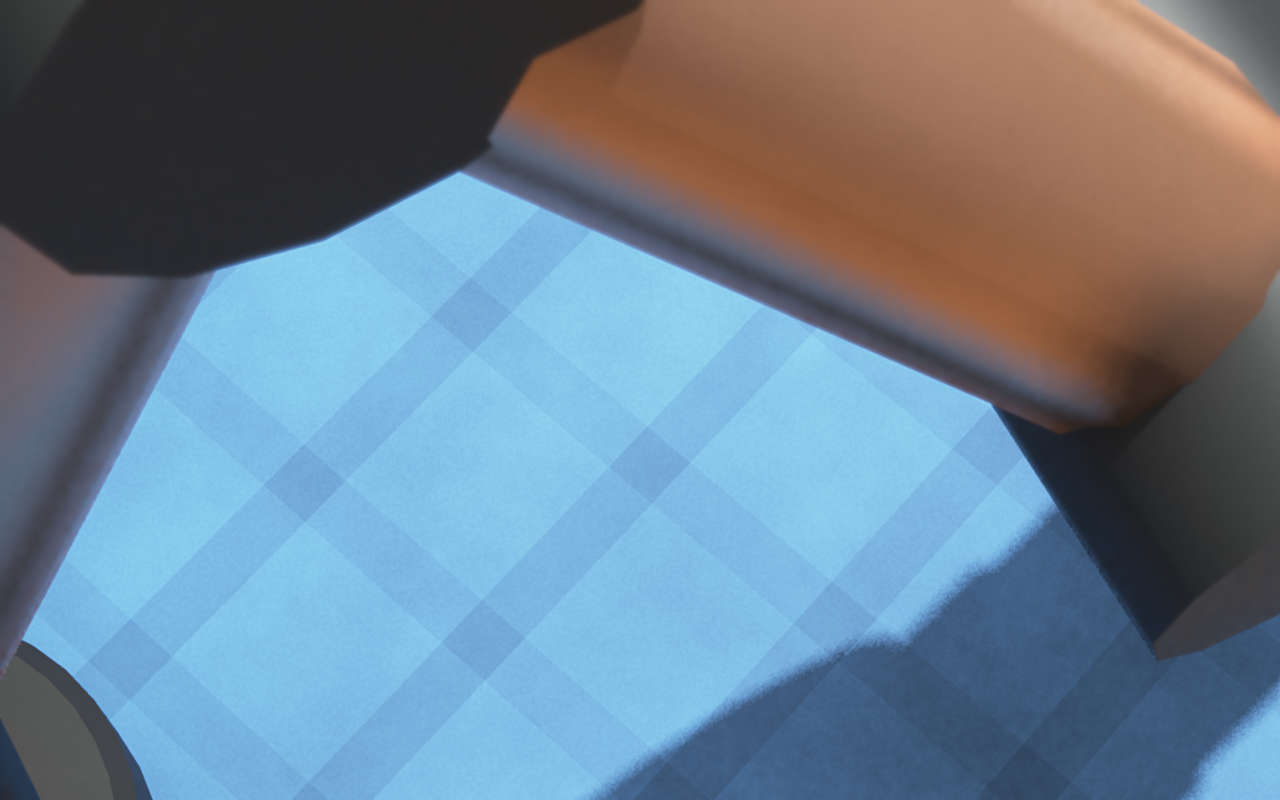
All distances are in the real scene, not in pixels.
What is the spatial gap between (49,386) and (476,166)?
60 mm

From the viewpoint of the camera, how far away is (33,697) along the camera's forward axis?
0.56 meters

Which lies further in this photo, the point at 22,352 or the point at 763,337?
the point at 763,337

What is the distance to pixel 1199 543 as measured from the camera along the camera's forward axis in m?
0.39

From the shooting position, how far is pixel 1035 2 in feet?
1.14

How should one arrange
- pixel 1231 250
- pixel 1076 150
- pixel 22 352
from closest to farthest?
pixel 22 352
pixel 1076 150
pixel 1231 250

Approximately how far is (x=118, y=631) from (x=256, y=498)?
0.134 ft

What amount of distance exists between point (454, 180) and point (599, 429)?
0.225ft

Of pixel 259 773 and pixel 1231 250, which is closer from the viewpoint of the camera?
pixel 1231 250

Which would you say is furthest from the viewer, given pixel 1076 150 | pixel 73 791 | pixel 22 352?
pixel 73 791

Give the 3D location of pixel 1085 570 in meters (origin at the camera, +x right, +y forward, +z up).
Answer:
(0.095, 0.601, -0.037)

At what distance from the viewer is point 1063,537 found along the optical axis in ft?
1.98

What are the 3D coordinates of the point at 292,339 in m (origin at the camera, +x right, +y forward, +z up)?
(-0.077, 0.620, 0.013)

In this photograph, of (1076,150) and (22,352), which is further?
(1076,150)

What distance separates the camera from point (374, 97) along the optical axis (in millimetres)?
287

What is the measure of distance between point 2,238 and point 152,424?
307 millimetres

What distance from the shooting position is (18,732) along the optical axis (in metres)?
0.55

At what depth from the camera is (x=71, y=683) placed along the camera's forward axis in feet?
1.84

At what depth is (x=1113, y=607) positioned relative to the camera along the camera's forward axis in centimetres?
59.8

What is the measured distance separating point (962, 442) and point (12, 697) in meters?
0.21

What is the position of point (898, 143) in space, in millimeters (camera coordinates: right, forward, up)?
(30, 331, 30)

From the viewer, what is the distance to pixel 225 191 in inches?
11.32

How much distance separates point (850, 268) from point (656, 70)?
0.161ft
